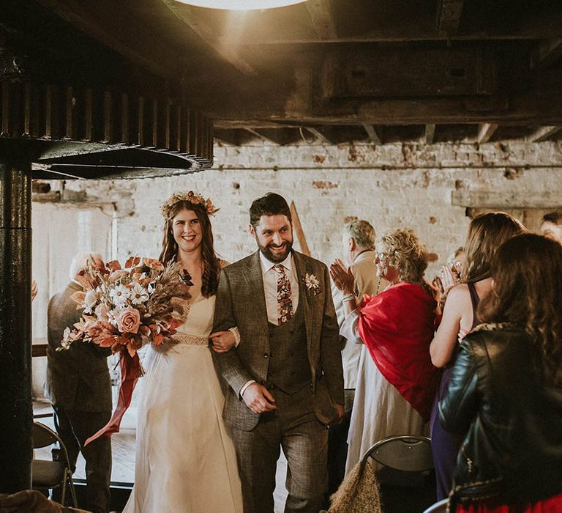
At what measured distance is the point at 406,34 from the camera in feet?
9.66

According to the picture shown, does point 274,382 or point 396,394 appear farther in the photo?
point 396,394

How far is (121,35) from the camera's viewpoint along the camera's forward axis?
8.84 feet

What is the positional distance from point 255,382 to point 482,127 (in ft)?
15.1

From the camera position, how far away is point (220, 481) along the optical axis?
3121 mm

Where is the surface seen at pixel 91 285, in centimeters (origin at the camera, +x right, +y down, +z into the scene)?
(-94, 14, 317)

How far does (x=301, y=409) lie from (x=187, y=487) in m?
0.68

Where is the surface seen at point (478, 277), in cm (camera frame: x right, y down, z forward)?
(81, 9, 263)

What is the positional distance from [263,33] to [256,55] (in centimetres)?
44

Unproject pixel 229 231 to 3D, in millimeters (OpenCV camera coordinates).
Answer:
(-622, -296, 7695)

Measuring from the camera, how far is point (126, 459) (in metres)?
5.46

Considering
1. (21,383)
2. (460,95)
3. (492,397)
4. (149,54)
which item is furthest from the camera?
(460,95)

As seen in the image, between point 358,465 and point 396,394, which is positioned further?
point 396,394

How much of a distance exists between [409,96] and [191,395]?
1.99m

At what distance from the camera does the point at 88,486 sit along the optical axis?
12.3 ft

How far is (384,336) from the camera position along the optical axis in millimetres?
3299

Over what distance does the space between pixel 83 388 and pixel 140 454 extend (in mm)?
876

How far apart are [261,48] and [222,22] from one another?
25.8 inches

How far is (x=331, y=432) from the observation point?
14.0 ft

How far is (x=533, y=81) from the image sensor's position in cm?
361

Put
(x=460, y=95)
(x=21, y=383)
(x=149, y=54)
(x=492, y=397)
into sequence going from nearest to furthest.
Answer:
(x=492, y=397)
(x=21, y=383)
(x=149, y=54)
(x=460, y=95)

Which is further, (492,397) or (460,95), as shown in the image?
(460,95)

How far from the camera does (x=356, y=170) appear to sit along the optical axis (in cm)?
743
